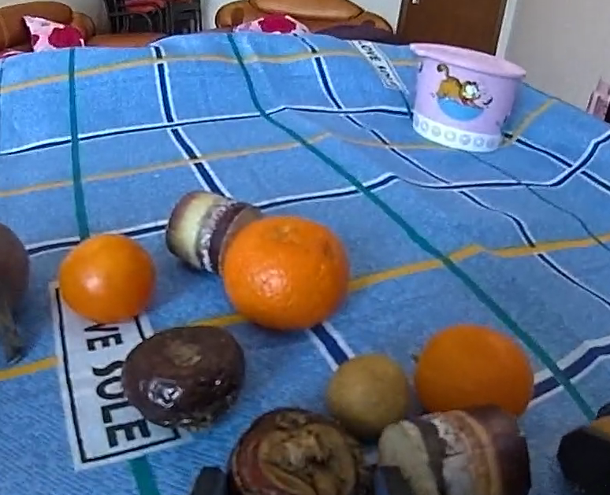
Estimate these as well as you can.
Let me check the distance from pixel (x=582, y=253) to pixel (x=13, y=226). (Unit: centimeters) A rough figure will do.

My estimate is 33 cm.

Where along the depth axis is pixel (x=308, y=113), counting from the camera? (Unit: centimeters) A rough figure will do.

About 41 cm.

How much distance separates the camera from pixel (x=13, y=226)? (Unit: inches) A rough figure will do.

9 in from the camera.

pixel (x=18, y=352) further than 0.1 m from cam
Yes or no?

yes

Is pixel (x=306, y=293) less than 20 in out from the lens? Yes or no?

yes

